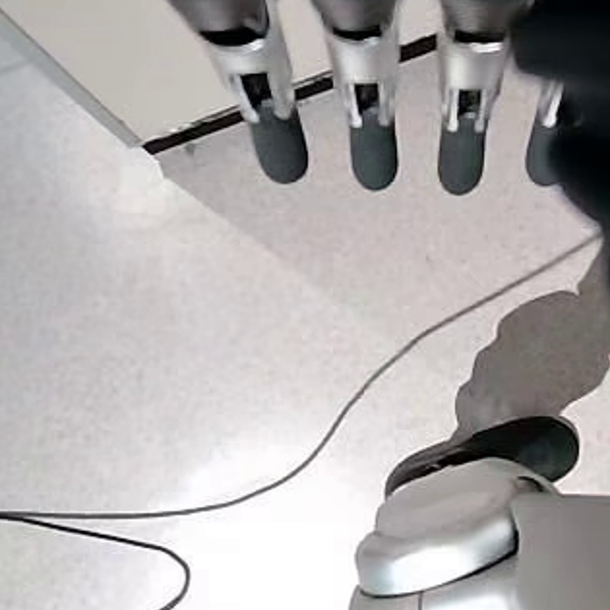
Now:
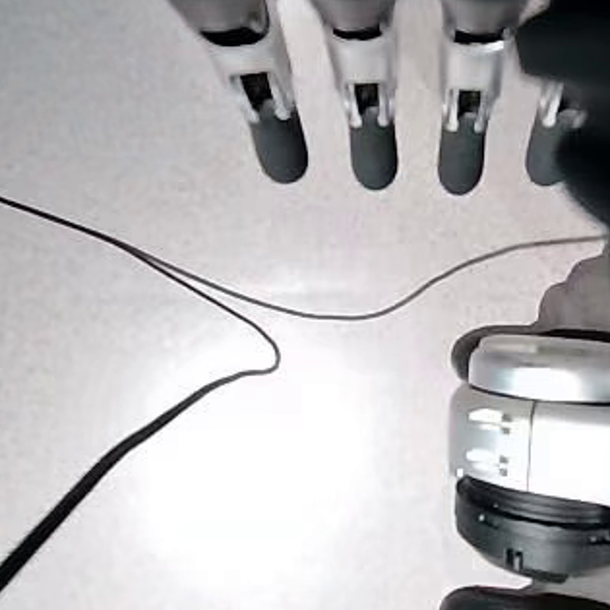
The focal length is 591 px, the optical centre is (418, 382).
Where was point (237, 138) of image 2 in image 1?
[102, 370]
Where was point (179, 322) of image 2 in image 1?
[97, 574]
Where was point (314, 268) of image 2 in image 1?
[220, 465]
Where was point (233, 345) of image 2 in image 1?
[161, 576]
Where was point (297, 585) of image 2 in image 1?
out of view
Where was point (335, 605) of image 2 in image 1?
out of view
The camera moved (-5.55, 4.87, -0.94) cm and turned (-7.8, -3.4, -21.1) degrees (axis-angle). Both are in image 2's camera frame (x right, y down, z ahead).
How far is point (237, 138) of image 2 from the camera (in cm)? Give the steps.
In image 1: (102, 370)
Lens distortion: small
With the camera's turn undone = (102, 370) rotated by (7.8, 3.4, 21.1) degrees = (178, 185)
Parallax in x = 178 - 237 = -59 px
Pixels from centre = 178 - 418 = -240 px
Depth = (focal length · move right - pixels from centre · move ahead) / parallax = (591 · (-5.55) - (-240) · (-0.94)) / (-59) = (-3280.05 - 225.6) / (-59) = -3505.65 / (-59) = 59.4 cm
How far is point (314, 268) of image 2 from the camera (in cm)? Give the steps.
In image 1: (220, 465)
Lens distortion: small
With the camera's turn undone = (220, 465) rotated by (7.8, 3.4, 21.1) degrees = (256, 316)
Parallax in x = 256 - 314 = -58 px
Pixels from centre = 256 - 418 = -162 px
Depth = (focal length · move right - pixels from centre · move ahead) / parallax = (591 · (-5.55) - (-162) · (-0.94)) / (-58) = (-3280.05 - 152.28) / (-58) = -3432.33 / (-58) = 59.2 cm
